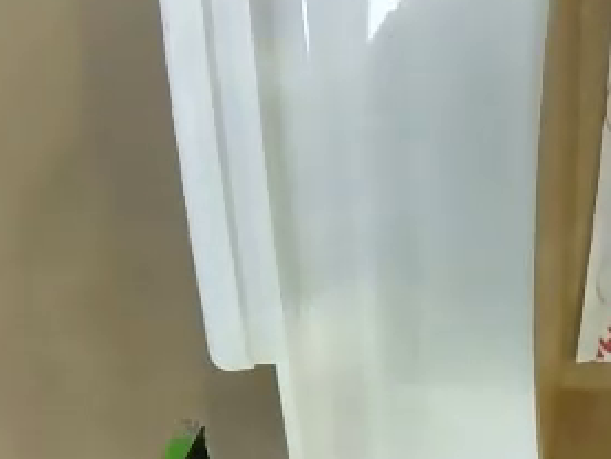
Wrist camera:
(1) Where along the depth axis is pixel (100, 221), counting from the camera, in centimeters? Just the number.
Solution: 21.4
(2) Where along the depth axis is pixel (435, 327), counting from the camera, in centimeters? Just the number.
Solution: 20.3
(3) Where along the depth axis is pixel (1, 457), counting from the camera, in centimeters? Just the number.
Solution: 25.6
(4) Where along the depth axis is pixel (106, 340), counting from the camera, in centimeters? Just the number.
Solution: 22.9
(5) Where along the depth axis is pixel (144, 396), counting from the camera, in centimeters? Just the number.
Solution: 23.4
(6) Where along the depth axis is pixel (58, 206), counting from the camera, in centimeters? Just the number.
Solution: 21.5
